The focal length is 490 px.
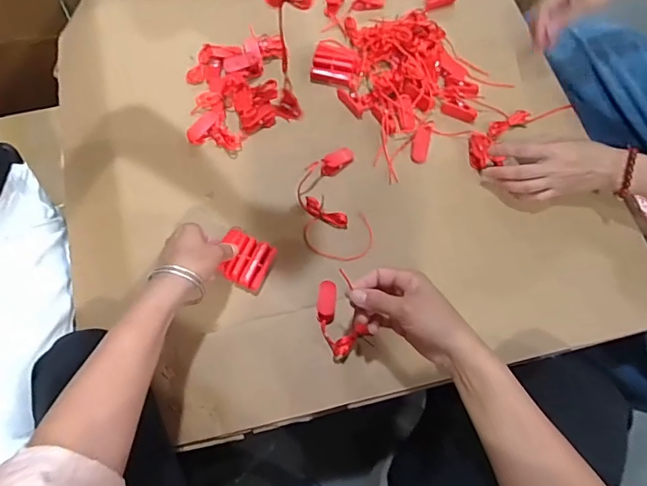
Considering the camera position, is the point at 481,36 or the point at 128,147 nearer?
the point at 128,147

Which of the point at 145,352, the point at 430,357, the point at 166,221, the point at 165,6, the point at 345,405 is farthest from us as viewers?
the point at 165,6

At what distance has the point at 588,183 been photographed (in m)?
0.627

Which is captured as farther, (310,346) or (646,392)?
(646,392)

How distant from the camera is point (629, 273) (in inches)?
25.63

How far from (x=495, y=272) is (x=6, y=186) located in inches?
27.48

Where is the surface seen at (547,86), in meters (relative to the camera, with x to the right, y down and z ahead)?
(0.326, -0.228, 0.745)

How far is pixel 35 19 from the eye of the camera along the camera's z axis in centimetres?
84.9

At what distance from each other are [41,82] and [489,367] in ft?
3.054

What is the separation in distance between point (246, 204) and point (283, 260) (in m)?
0.092

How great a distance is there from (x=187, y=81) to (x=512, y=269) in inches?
20.67

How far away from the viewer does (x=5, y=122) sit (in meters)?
0.855

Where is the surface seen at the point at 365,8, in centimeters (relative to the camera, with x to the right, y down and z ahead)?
(6.3, -36.1, 76.0)

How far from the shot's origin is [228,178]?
64.8 centimetres

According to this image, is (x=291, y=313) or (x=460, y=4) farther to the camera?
(x=460, y=4)

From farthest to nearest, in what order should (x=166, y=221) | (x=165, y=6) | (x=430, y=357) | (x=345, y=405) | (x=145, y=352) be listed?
(x=165, y=6)
(x=166, y=221)
(x=345, y=405)
(x=430, y=357)
(x=145, y=352)

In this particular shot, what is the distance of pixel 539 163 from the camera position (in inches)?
24.46

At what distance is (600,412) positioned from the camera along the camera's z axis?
518 millimetres

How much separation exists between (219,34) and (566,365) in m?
0.641

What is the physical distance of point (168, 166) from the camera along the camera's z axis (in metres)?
0.652

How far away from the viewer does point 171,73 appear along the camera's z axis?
69.7 cm

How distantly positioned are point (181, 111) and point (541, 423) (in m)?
0.570

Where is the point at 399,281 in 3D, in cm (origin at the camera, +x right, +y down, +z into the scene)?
(7.6, 3.8, 50.0)
